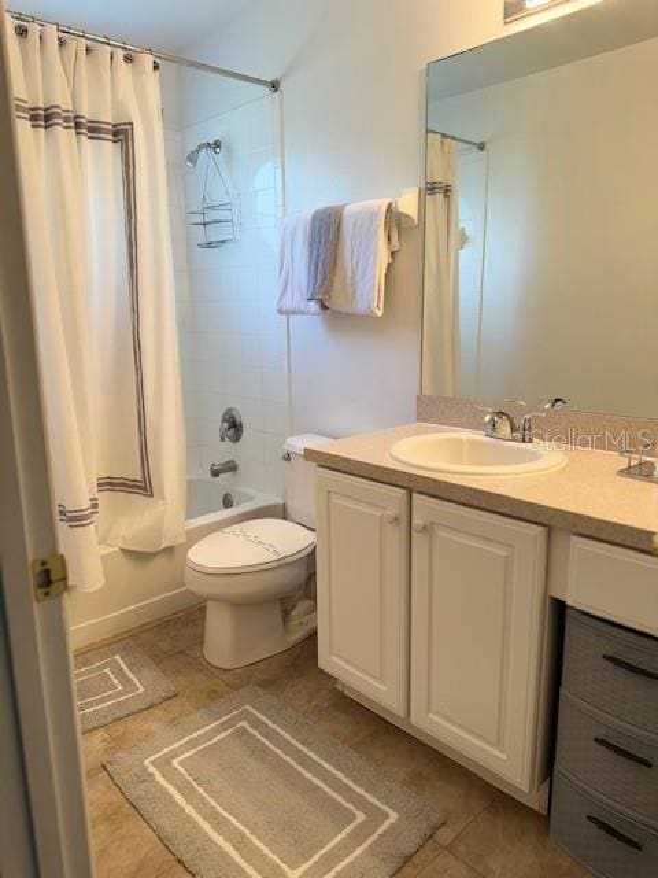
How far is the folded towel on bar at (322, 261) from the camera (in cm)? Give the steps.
Edges: (328, 206), (315, 302)
Real span: about 35.2 cm
Apparent span = sqrt((328 - 315)^2 + (302 - 206)^2) = 97 px
Focal length: about 610 px
Distance from the camera = focal length * real span / apparent span = 610 * 35.2 / 97 = 221.4 cm
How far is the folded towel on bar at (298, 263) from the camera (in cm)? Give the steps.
Edges: (291, 218), (299, 314)
Real span: about 37.2 cm
Apparent span = sqrt((299 - 291)^2 + (314 - 218)^2) = 96 px
Distance from the camera = focal length * real span / apparent span = 610 * 37.2 / 96 = 236.4 cm
